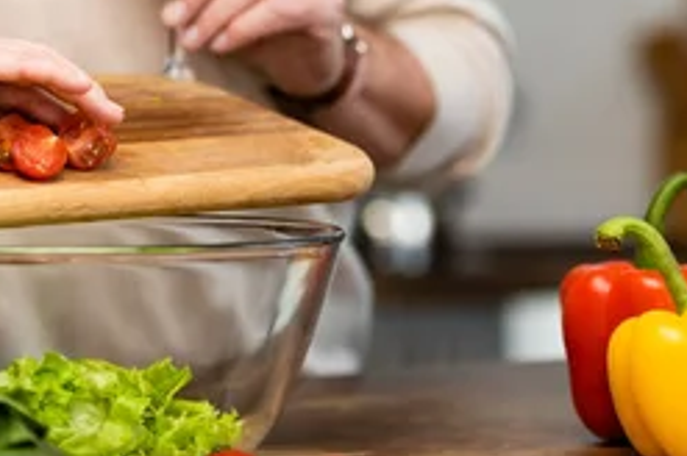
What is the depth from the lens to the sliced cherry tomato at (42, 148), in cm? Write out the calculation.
Edge pixels: (10, 153), (68, 153)
Physical size across the line of sight ≈ 2.8 cm
Apparent size = 68 − 10 = 58 px
Focal length ≈ 4050 px
Depth = focal length × physical size ÷ apparent size = 4050 × 2.8 ÷ 58 = 195.5 cm
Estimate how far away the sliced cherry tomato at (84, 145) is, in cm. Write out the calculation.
Edge pixels: (83, 114), (83, 171)
Physical size across the line of sight ≈ 2.8 cm
Apparent size = 171 − 114 = 57 px
Depth = focal length × physical size ÷ apparent size = 4050 × 2.8 ÷ 57 = 198.9 cm
